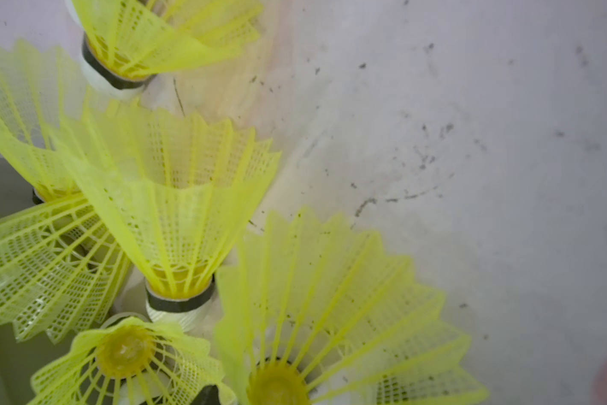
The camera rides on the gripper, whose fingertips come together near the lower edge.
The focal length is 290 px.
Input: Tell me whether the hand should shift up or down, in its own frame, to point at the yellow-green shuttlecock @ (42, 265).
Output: up
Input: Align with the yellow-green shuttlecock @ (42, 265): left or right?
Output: left
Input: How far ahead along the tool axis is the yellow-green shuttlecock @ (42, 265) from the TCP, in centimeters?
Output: approx. 3.2 centimeters
